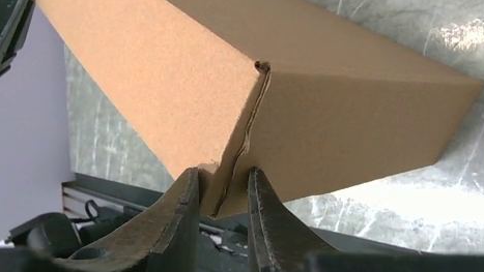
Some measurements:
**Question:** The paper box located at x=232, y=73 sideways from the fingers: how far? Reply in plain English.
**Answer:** 3 mm right, more or less.

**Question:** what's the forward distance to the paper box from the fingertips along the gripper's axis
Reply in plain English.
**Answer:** Looks like 18 mm.

